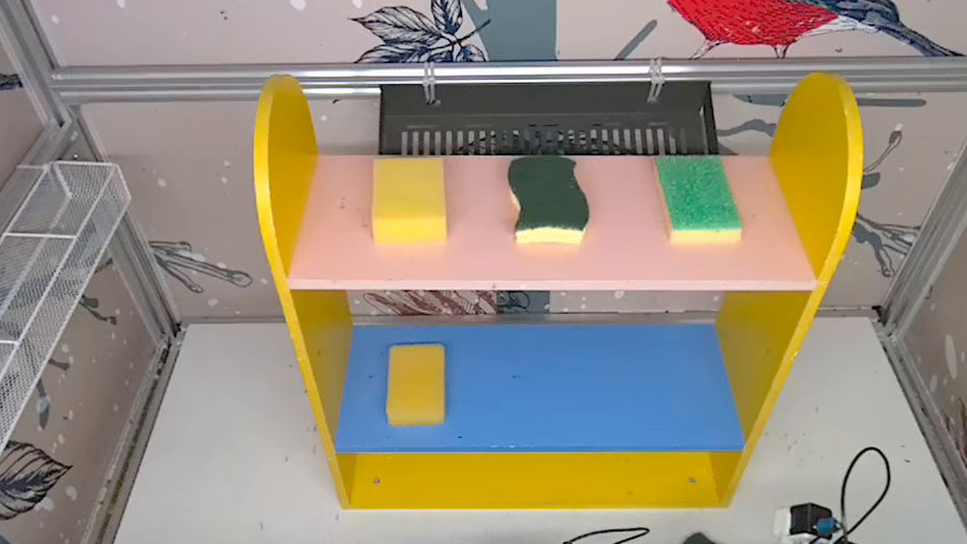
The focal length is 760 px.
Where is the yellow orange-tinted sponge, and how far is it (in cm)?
(415, 372), 94.6 cm
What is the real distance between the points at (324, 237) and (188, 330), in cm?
59.9
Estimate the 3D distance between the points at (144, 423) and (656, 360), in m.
0.774
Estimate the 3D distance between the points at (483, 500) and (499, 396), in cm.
15.0
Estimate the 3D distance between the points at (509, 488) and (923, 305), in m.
0.739
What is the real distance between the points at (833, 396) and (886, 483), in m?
0.515
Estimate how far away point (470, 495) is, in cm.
100.6
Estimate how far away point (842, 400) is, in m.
1.138
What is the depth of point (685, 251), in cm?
73.4
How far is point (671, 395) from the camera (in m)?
0.955
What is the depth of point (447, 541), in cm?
99.1
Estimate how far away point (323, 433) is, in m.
0.881
